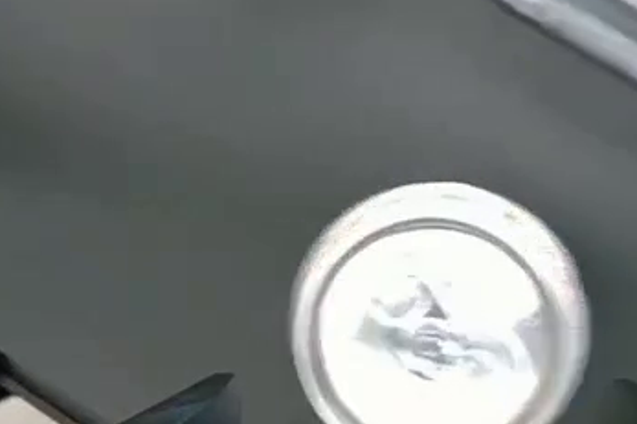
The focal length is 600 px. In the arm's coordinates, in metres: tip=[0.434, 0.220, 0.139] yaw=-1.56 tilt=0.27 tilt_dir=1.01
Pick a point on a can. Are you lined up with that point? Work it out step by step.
Can: pixel (439, 305)
Where the gripper would land: (438, 350)
Gap right in the image ≈ 0.000 m
Gap up in the image ≈ 0.010 m
Image right, in the arm's axes = (cos(yaw), sin(yaw)) = (cos(-1.56), sin(-1.56)) = (0.011, -1.000)
Image up, in the arm's axes = (-sin(yaw), cos(yaw)) = (1.000, 0.011)
Move = gap right × image right + gap up × image up = 0.000 × (0.011, -1.000) + 0.010 × (1.000, 0.011) = (0.010, 0.000) m
New position = tip + move = (0.434, 0.220) + (0.010, 0.000) = (0.444, 0.220) m
Length of the move = √(0.010² + 0.000²) = 0.010 m
Lined up (within 0.02 m)? 0.010 < 0.02, so yes
